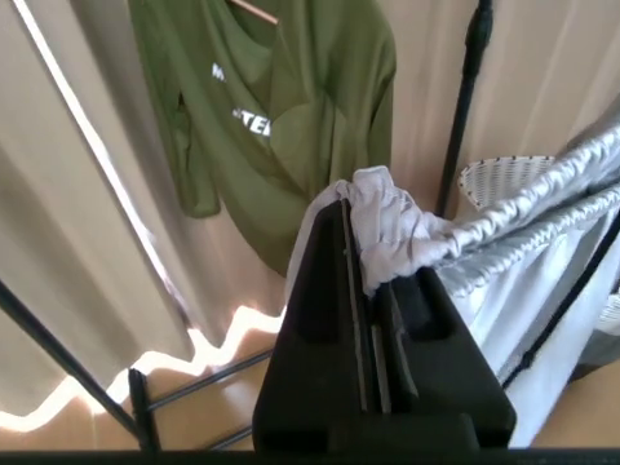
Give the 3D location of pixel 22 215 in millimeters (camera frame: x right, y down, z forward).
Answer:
(-473, -29, 706)

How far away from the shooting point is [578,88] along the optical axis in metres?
1.075

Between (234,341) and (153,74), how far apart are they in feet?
2.428

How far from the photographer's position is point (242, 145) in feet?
2.078

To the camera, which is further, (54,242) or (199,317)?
(199,317)

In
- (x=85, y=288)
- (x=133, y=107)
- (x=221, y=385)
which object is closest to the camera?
(x=133, y=107)

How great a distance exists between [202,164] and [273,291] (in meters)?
0.468

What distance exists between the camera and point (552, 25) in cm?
89.8

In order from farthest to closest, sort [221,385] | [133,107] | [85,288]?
1. [221,385]
2. [85,288]
3. [133,107]

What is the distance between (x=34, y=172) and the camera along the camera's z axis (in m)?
0.675

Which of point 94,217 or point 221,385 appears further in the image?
point 221,385

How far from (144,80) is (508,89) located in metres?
0.789

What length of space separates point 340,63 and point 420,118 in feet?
1.760

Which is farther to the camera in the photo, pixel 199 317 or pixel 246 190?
pixel 199 317

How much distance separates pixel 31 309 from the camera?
0.832 meters

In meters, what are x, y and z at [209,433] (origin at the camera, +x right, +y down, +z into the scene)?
(-0.247, 0.498, 1.043)

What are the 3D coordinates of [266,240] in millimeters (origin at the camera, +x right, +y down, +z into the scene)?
(-72, 15, 712)

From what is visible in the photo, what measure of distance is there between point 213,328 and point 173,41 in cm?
70.3

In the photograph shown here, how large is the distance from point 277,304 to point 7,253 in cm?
64.8

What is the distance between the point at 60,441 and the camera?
104.8 centimetres

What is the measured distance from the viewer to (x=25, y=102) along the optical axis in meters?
0.609

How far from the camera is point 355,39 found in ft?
1.363

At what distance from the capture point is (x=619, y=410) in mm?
1015
